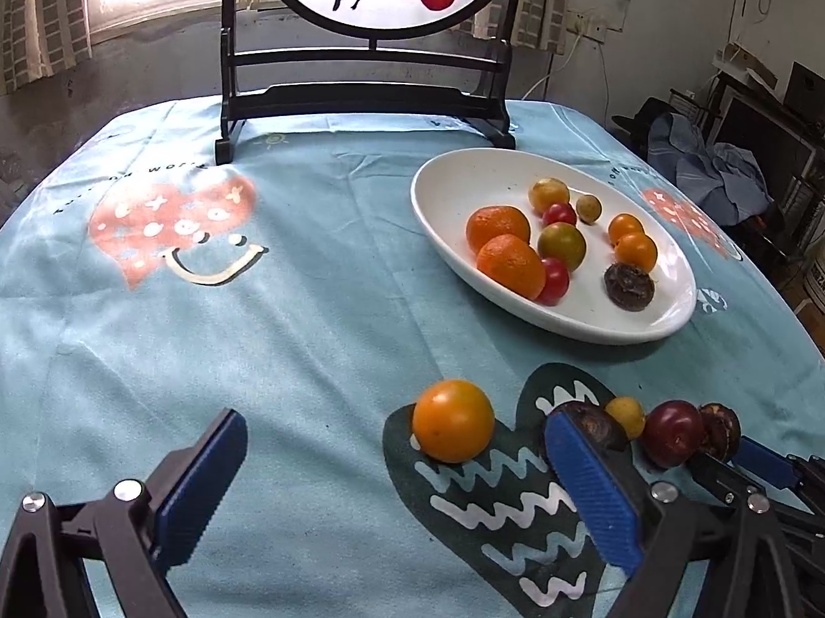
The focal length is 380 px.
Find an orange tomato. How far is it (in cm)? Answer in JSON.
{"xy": [453, 421], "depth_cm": 16.1}
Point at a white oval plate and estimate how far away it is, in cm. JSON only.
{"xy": [452, 176], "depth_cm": 33.8}
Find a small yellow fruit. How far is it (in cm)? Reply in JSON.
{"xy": [626, 416], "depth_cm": 17.7}
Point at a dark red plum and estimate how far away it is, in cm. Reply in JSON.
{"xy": [673, 433], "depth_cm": 15.9}
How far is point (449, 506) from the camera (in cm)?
15.7
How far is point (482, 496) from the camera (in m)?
0.162
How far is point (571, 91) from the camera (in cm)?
105.7
